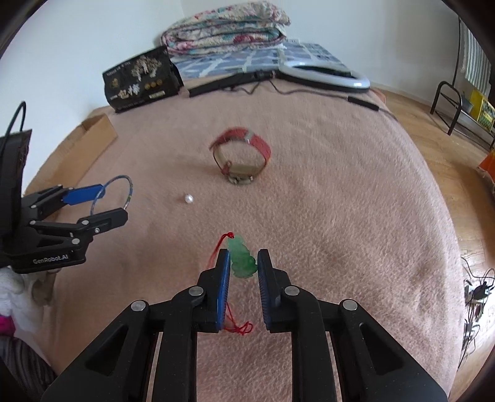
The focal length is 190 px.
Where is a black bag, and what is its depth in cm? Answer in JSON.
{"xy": [148, 77], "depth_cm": 37.1}
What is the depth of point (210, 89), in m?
0.379
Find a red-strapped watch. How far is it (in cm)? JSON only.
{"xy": [238, 173], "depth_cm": 20.1}
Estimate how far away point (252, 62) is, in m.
0.583
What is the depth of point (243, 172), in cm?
20.0
